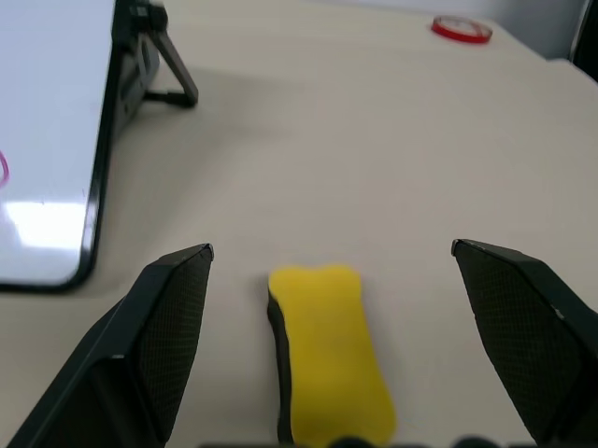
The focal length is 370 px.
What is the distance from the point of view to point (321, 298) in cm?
17.5

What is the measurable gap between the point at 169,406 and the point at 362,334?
0.107 m

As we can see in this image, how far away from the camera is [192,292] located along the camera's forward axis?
0.282 feet

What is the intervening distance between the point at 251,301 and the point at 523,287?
0.138 m

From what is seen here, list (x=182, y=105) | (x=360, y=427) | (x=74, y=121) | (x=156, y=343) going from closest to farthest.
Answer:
1. (x=156, y=343)
2. (x=360, y=427)
3. (x=74, y=121)
4. (x=182, y=105)

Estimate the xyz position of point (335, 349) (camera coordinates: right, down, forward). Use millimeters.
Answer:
(18, 54, 157)

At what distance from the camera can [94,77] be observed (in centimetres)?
19.5

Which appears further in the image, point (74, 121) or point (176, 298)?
point (74, 121)

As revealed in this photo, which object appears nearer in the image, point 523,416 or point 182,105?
point 523,416

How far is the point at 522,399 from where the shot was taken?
7.3cm

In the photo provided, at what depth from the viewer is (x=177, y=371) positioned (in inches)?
2.94

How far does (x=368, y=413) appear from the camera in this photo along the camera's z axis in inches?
5.54

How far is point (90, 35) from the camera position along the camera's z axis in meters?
0.196

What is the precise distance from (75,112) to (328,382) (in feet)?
0.596

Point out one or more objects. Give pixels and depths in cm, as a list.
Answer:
- yellow eraser (332, 355): 15.5 cm

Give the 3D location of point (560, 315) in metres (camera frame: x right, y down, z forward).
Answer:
(0.046, 0.016, 0.063)

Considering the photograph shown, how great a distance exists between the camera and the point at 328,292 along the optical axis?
17.7 cm

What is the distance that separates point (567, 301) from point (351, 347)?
0.103m
